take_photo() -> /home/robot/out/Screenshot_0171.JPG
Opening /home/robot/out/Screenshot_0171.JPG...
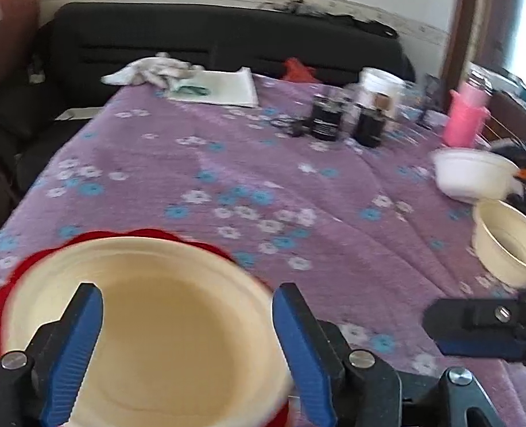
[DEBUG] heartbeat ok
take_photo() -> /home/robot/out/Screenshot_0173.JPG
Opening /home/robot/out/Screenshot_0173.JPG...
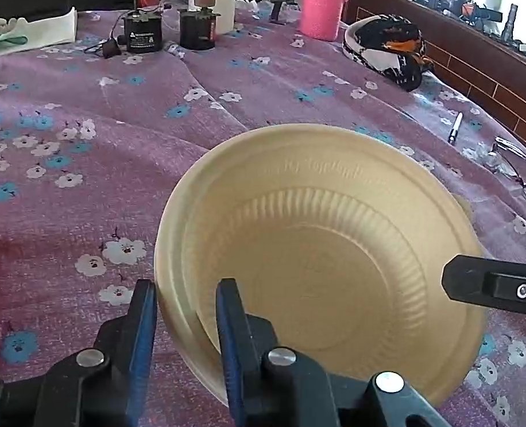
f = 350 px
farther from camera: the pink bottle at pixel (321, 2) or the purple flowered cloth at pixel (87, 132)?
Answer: pink bottle
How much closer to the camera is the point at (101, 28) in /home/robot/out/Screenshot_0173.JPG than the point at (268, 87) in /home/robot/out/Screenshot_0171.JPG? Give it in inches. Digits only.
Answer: 8.0
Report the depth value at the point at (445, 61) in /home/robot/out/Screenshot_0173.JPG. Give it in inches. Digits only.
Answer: 40.1
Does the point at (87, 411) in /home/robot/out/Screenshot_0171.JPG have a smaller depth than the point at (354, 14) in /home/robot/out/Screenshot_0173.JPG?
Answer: Yes
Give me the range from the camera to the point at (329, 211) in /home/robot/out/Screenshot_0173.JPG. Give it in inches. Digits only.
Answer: 7.4
